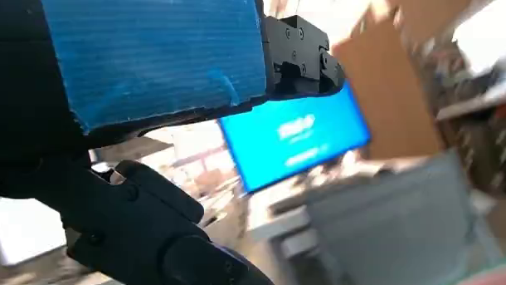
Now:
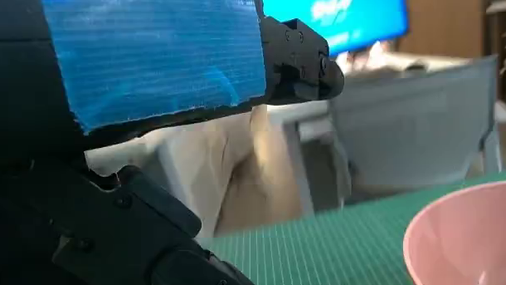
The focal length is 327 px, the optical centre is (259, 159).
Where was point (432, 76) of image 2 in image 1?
[405, 175]
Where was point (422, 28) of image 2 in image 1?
[386, 137]
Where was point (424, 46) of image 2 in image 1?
[391, 152]
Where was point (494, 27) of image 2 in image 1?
[448, 130]
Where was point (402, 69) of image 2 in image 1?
[373, 174]
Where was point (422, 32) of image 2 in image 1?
[386, 141]
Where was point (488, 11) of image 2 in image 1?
[438, 118]
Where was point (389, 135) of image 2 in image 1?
[376, 239]
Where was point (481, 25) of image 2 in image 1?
[435, 130]
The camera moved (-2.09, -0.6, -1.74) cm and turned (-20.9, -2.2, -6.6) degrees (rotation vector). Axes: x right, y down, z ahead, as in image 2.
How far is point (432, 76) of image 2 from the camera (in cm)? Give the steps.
Match in image 1: (405, 175)
Lens distortion: small
Corrected for the turn = (405, 175) rotated by (20.9, 2.2, 6.6) degrees = (431, 71)
Parallax in y = 71 - 76 = -5 px, too small to triangulate
Estimated depth ≈ 90.3 cm
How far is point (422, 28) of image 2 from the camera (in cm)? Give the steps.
Match in image 1: (386, 137)
Lens distortion: small
Corrected for the turn = (386, 137) rotated by (20.9, 2.2, 6.6) degrees = (422, 25)
Parallax in y = 25 - 28 = -3 px, too small to triangulate
Estimated depth ≈ 309.8 cm
